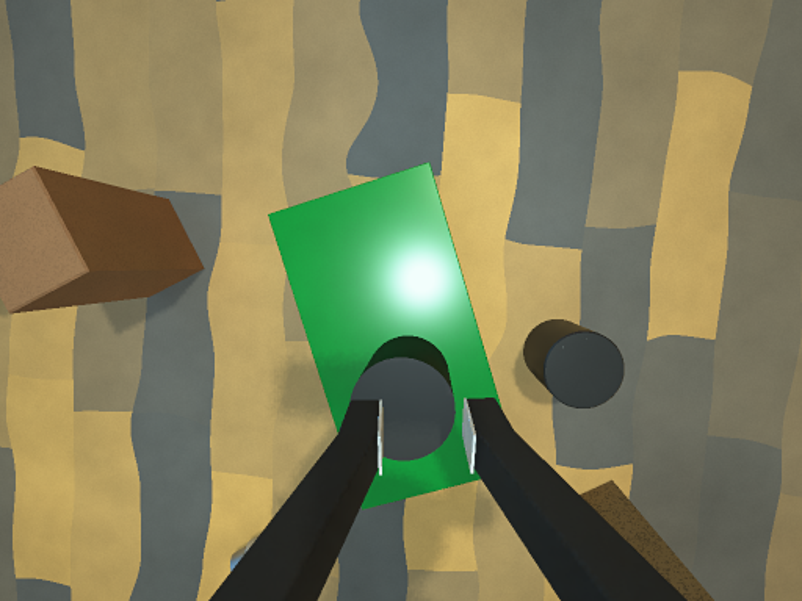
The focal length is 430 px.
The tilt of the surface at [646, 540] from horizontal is 90°.
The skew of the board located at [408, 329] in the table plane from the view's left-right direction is 73°.
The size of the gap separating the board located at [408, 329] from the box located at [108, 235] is 1.8 inches.
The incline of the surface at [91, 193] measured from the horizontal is 90°.
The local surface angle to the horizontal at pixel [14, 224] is 0°.
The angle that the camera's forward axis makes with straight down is 6°.
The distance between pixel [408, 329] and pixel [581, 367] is 3.3 inches.
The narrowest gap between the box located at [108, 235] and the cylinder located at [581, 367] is 7.0 inches.
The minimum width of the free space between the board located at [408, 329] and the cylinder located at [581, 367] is 0.8 inches.
